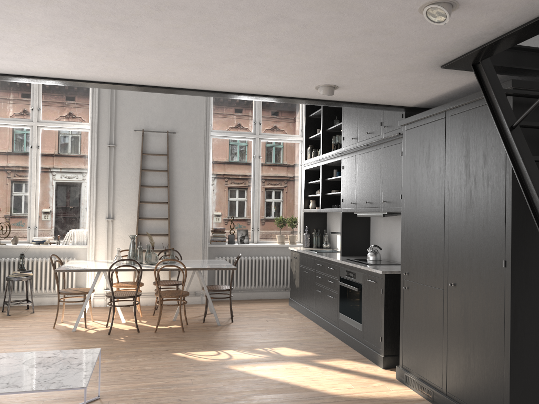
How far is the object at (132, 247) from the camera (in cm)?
644.7
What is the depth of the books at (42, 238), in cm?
738.5
